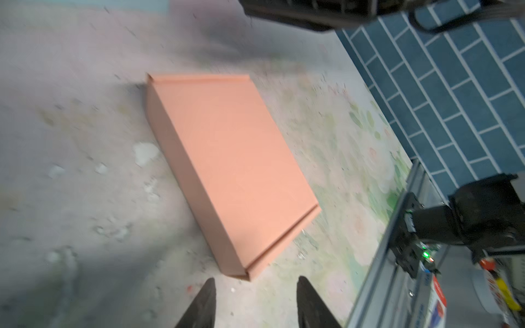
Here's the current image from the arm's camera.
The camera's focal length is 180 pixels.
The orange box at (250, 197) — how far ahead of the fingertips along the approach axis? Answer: 6.3 centimetres forward.
